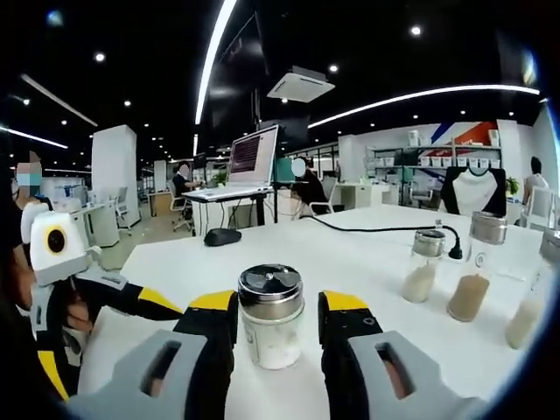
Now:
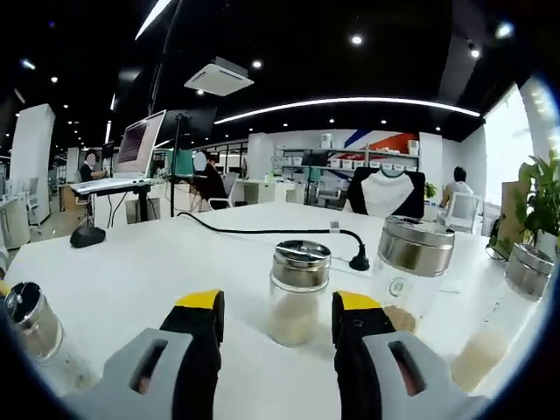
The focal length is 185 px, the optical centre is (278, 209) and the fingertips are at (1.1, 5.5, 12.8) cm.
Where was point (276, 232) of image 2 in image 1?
[394, 229]
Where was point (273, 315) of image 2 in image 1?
[407, 282]
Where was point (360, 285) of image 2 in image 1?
[456, 269]
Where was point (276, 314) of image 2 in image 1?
[410, 280]
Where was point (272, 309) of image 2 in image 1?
[407, 277]
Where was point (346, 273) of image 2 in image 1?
[448, 262]
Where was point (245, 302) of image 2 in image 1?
[384, 279]
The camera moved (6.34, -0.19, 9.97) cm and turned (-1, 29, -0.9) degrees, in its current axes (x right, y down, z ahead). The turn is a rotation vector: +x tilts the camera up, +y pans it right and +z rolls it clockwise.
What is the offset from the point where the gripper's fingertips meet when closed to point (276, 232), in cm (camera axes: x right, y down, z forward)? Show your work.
Match in image 1: (394, 229)
Lens distortion: too large to triangulate
Depth by eye ≈ 37.1 cm
Right of the camera ≈ -0.3 cm
Down from the camera ≈ 4.5 cm
Offset = (right, down, depth) − fingertips = (-0.3, 4.5, 37.1) − (1.1, 5.5, 12.8) = (-1.4, -1.0, 24.3) cm
Between the fingers? no
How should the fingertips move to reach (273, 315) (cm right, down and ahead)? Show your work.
Match in image 1: (407, 282)
Lens distortion: too large to triangulate
Depth by eye ≈ 13.8 cm
Right of the camera ≈ -0.4 cm
Down from the camera ≈ 8.9 cm
Offset = (right, down, depth) − fingertips = (-0.4, 8.9, 13.8) − (1.1, 5.5, 12.8) = (-1.5, 3.4, 1.0) cm
Between the fingers? no
